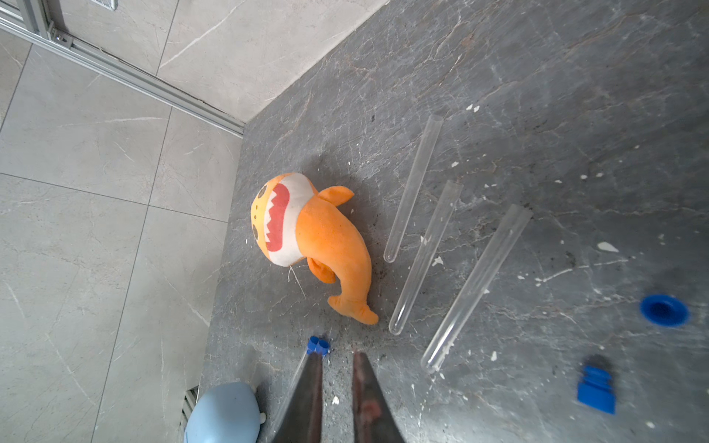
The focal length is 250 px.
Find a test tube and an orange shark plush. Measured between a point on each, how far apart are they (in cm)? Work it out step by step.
Test tube: pixel (518, 216), depth ≈ 19.4 cm
Orange shark plush: pixel (299, 225), depth ≈ 29.0 cm
Offset in the image plane ≈ 18.9 cm
Depth offset = 29.0 - 19.4 = 9.6 cm
Straight-line distance = sqrt(offset in the image plane^2 + depth offset^2) = sqrt(18.9^2 + 9.6^2) = 21.2 cm
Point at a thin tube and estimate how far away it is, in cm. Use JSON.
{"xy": [432, 131], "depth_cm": 26.1}
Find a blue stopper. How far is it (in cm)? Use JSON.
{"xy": [596, 395], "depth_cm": 14.3}
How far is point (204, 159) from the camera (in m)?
0.710
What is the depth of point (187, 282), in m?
0.664
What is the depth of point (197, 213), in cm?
69.0
